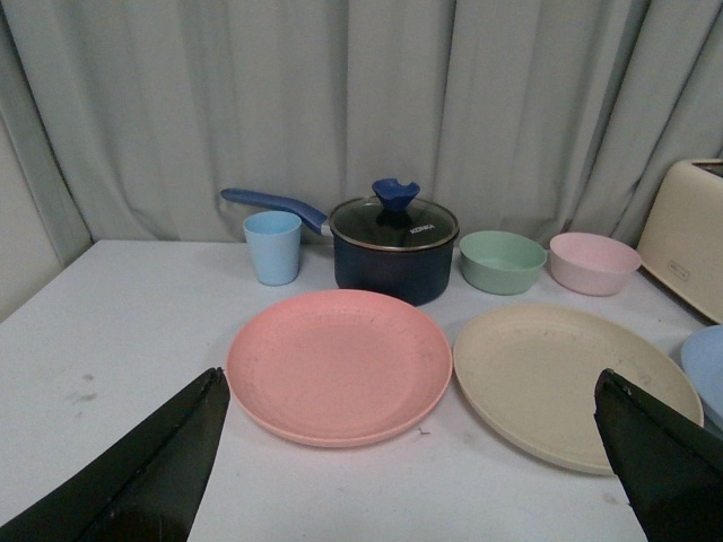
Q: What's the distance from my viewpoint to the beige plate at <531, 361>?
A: Maybe 0.483 m.
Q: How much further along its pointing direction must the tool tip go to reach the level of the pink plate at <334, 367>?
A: Close to 0.287 m.
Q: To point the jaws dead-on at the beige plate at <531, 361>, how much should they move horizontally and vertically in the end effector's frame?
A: It's 0.174 m to the right and 0.250 m down.
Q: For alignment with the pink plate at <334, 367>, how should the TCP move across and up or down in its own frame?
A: To center the pink plate at <334, 367> on the tool axis, the gripper moves 0.036 m to the left and 0.250 m down.
